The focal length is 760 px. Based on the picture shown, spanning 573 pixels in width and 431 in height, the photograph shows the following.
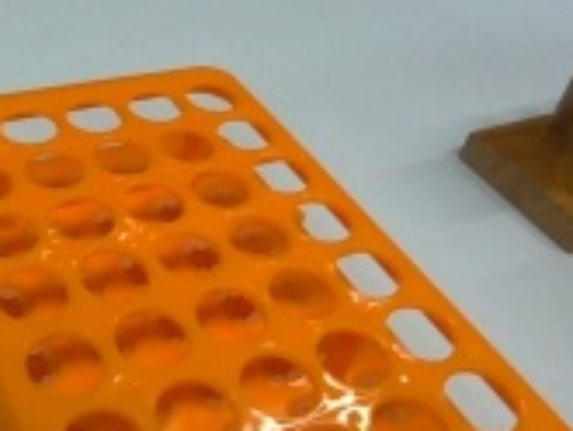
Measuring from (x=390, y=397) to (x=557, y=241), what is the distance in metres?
0.175

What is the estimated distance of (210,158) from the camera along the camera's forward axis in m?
0.243

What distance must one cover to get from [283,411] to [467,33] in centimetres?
35.0

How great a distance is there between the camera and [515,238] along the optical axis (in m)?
0.330

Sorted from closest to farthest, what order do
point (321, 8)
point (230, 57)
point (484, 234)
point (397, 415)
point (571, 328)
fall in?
1. point (397, 415)
2. point (571, 328)
3. point (484, 234)
4. point (230, 57)
5. point (321, 8)

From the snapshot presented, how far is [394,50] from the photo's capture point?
0.436m

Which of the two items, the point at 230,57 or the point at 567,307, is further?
the point at 230,57

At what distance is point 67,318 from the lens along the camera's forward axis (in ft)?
0.583

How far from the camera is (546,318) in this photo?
298mm

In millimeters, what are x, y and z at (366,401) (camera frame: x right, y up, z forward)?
(18, -44, 184)

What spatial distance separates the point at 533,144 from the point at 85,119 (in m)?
0.203

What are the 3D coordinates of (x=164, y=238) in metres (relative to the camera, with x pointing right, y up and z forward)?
(-0.034, -0.006, 0.208)

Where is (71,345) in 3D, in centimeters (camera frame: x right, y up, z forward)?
(-5.1, -3.1, 17.4)

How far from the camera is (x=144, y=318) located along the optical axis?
0.185 meters

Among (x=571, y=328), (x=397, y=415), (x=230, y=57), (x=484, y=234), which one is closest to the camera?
(x=397, y=415)

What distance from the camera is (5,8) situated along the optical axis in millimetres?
373

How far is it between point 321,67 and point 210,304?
0.760 feet

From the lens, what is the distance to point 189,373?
0.175 m

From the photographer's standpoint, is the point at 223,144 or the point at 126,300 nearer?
the point at 126,300

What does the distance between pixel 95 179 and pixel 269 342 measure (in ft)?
0.240

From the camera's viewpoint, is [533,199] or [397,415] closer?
[397,415]

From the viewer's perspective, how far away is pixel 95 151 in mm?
230

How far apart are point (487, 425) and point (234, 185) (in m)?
0.098
